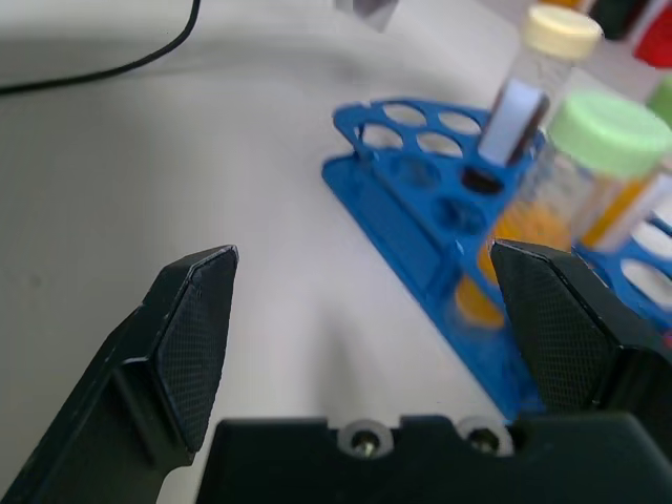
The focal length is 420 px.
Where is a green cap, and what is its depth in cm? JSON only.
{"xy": [612, 135], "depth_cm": 11.8}
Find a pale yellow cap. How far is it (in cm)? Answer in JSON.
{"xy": [563, 34], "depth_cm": 17.9}
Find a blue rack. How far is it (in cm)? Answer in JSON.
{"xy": [412, 196], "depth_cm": 20.0}
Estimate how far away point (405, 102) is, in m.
0.260
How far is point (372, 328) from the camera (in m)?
0.204
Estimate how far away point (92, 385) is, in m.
0.057
